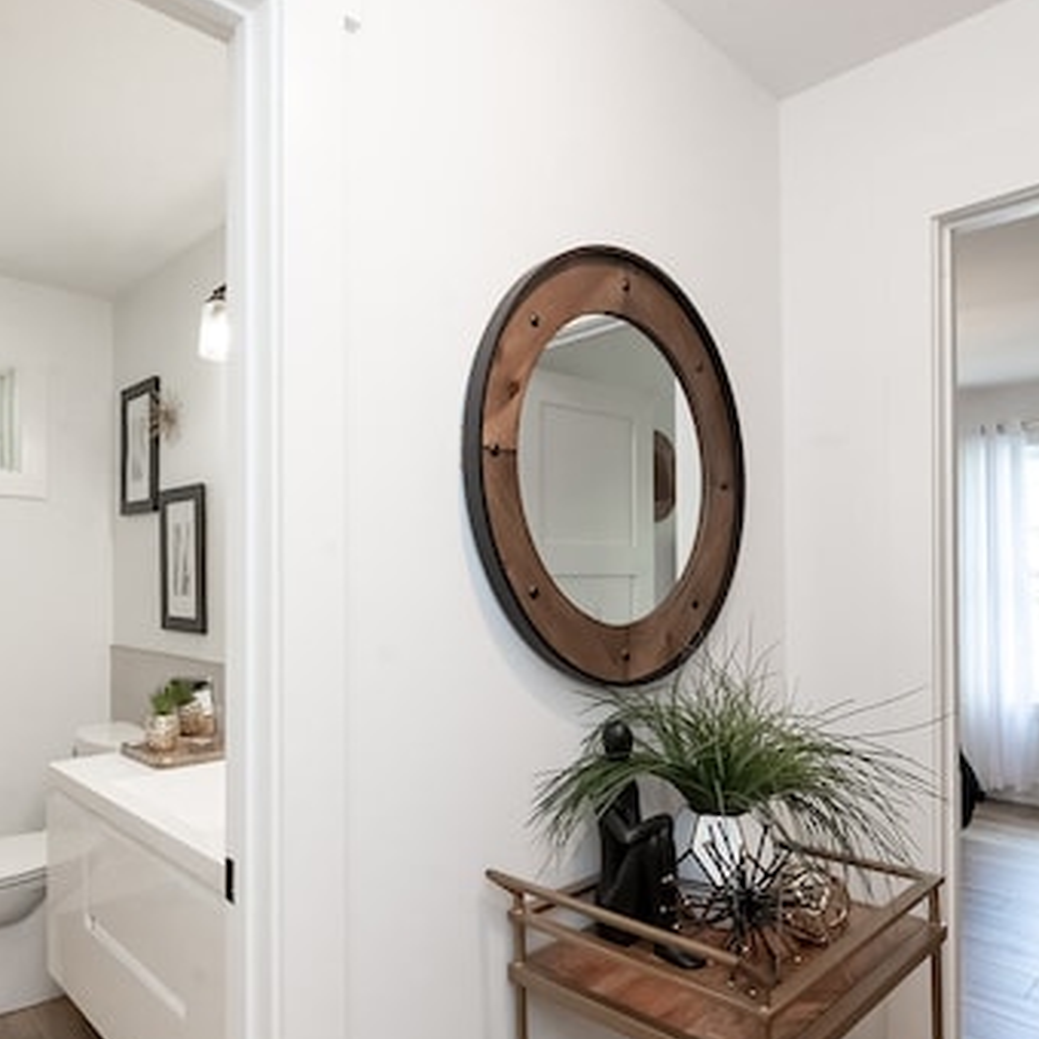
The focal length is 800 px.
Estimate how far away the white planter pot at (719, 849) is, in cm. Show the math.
Edges: (676, 848), (775, 848)
Actual size ≈ 14.7 cm
Size in the image = 775 − 676 = 99 px
Depth = focal length × actual size ÷ size in the image = 800 × 14.7 ÷ 99 = 118.8 cm
